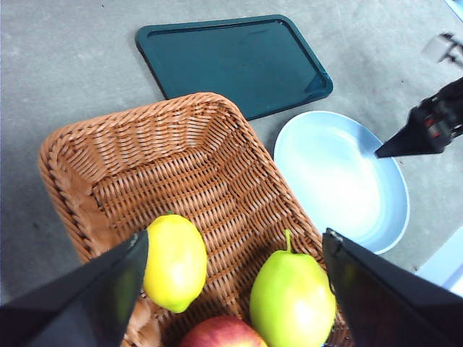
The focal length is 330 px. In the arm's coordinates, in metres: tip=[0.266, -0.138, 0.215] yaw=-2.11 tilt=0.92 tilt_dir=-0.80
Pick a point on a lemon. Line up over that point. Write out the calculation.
Lemon: pixel (174, 280)
Where the gripper would land: (175, 299)
Error right in the image ≈ -0.004 m
Error up in the image ≈ 0.013 m
Image right, in the arm's axes = (cos(yaw), sin(yaw)) = (cos(-2.11), sin(-2.11)) = (-0.513, -0.858)
Image up, in the arm's axes = (-sin(yaw), cos(yaw)) = (0.858, -0.513)
Move = error right * image right + error up * image up = -0.004 * (-0.513, -0.858) + 0.013 * (0.858, -0.513) = (0.013, -0.003) m
Goal = tip + move = (0.266, -0.138) + (0.013, -0.003) = (0.279, -0.141) m
Distance to move = sqrt(0.013^2 + (-0.003)^2) = 0.013 m
Already lined up (within 0.02 m)? 0.013 < 0.02, so yes
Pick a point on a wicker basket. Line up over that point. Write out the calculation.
Wicker basket: pixel (185, 155)
Where the gripper would land: (175, 299)
Error right in the image ≈ 0.003 m
Error up in the image ≈ 0.159 m
Image right, in the arm's axes = (cos(yaw), sin(yaw)) = (cos(-2.11), sin(-2.11)) = (-0.513, -0.858)
Image up, in the arm's axes = (-sin(yaw), cos(yaw)) = (0.858, -0.513)
Move = error right * image right + error up * image up = 0.003 * (-0.513, -0.858) + 0.159 * (0.858, -0.513) = (0.135, -0.084) m
Goal = tip + move = (0.266, -0.138) + (0.135, -0.084) = (0.401, -0.222) m
Distance to move = sqrt(0.135^2 + (-0.084)^2) = 0.159 m
Already lined up (within 0.02 m)? 0.159 >= 0.02, so no
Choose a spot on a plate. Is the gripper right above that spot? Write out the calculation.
Plate: pixel (351, 191)
Where the gripper would land: (175, 299)
Error right in the image ≈ 0.234 m
Error up in the image ≈ 0.160 m
Image right, in the arm's axes = (cos(yaw), sin(yaw)) = (cos(-2.11), sin(-2.11)) = (-0.513, -0.858)
Image up, in the arm's axes = (-sin(yaw), cos(yaw)) = (0.858, -0.513)
Move = error right * image right + error up * image up = 0.234 * (-0.513, -0.858) + 0.160 * (0.858, -0.513) = (0.017, -0.283) m
Goal = tip + move = (0.266, -0.138) + (0.017, -0.283) = (0.283, -0.421) m
Distance to move = sqrt(0.017^2 + (-0.283)^2) = 0.284 m
Lined up (within 0.02 m)? 0.284 >= 0.02, so no
